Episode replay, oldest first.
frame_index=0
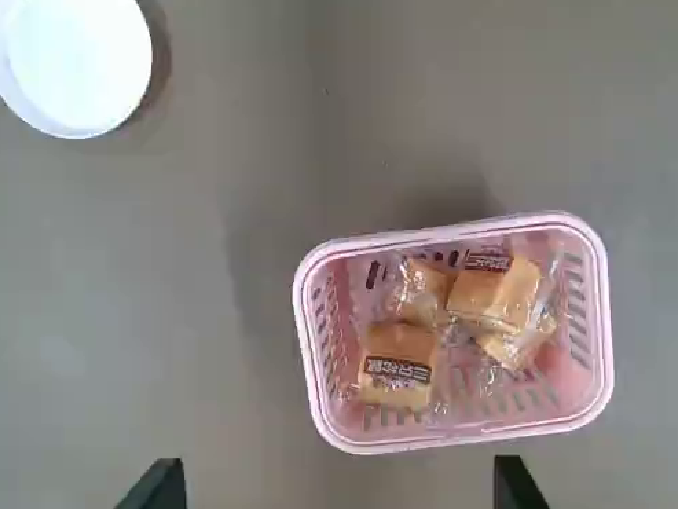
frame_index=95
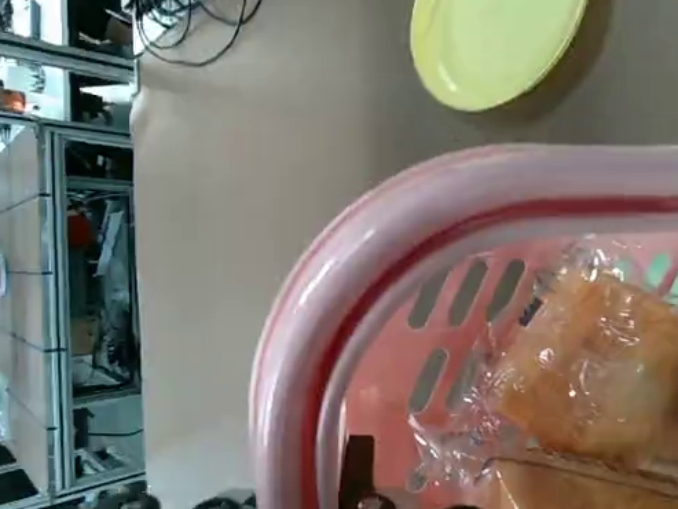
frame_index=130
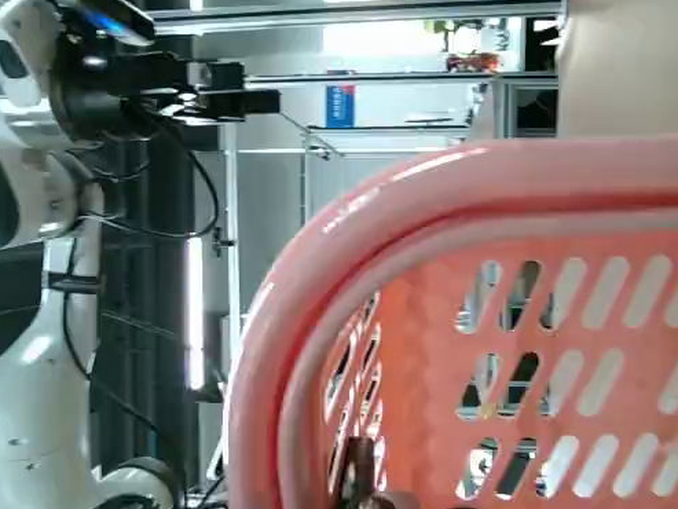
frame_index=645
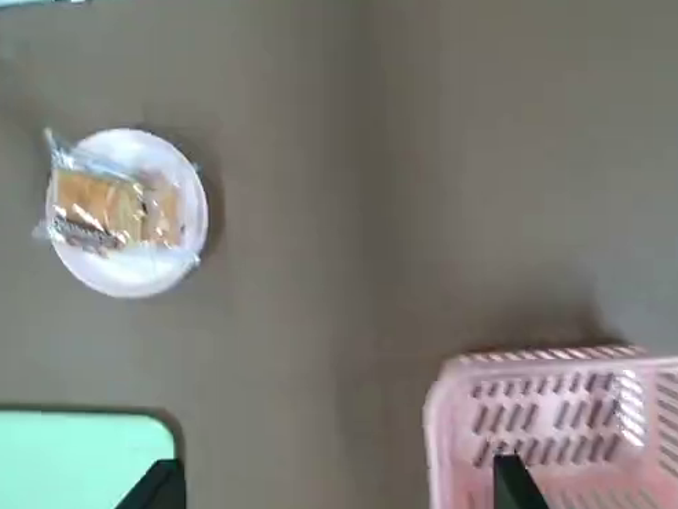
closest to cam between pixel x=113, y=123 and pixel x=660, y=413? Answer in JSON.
{"value": "pixel x=660, y=413"}
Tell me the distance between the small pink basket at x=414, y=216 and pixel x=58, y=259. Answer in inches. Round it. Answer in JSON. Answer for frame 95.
{"value_in": 72}
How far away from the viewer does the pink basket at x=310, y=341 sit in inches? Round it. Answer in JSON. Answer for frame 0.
{"value_in": 19}
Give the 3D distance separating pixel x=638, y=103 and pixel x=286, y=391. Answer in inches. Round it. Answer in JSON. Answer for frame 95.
{"value_in": 16}
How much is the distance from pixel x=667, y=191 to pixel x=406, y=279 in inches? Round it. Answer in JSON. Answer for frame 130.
{"value_in": 6}
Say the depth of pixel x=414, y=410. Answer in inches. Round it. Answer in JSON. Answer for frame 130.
{"value_in": 9}
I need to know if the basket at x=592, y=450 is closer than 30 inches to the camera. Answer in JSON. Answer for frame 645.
{"value": true}
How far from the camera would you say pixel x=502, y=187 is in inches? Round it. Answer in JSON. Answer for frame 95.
{"value_in": 3}
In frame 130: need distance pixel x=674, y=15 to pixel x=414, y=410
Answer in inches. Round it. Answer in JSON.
{"value_in": 23}
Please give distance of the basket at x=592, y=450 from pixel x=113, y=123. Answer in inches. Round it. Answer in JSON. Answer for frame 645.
{"value_in": 26}
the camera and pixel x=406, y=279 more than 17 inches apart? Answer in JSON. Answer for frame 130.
{"value": false}
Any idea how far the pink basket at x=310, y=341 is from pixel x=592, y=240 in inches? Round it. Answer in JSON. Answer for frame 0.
{"value_in": 10}
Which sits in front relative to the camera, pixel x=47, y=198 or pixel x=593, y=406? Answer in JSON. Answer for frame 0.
{"value": "pixel x=593, y=406"}
